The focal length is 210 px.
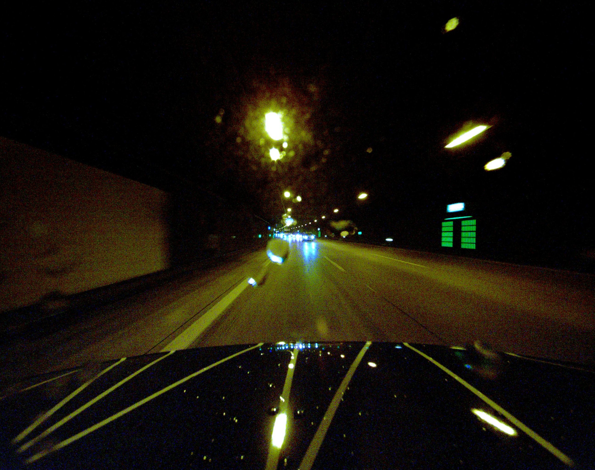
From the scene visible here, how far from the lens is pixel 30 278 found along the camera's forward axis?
4.27 metres

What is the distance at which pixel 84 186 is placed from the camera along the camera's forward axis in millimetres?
5355

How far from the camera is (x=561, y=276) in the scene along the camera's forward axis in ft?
21.7

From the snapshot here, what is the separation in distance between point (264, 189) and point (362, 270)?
1013 centimetres

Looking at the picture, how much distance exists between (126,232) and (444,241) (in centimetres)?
1805

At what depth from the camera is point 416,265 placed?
31.7ft

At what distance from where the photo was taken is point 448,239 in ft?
47.9

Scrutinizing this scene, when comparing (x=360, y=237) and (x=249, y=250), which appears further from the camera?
(x=360, y=237)

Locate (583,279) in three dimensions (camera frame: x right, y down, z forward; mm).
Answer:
(8426, 1246, 6191)

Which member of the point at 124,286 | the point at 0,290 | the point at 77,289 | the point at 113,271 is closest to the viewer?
the point at 0,290

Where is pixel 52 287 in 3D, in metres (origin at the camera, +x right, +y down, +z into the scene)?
(-5.49, 1.11, 4.65)

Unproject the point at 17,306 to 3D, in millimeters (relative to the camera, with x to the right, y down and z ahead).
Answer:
(-5478, 1353, 4070)

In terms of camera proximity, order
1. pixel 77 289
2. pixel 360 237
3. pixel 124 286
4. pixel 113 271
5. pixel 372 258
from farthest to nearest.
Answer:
pixel 360 237, pixel 372 258, pixel 124 286, pixel 113 271, pixel 77 289

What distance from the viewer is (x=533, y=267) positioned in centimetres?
825

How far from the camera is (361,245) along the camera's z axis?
23.8m

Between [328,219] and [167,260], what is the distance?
1771 inches

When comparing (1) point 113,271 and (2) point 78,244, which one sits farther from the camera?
(1) point 113,271

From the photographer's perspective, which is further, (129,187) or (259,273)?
(259,273)

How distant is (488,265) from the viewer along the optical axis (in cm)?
884

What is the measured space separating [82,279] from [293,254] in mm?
12542

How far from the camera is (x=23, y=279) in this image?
164 inches

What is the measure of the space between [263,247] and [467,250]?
70.7 feet

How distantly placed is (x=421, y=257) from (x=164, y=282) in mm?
13042
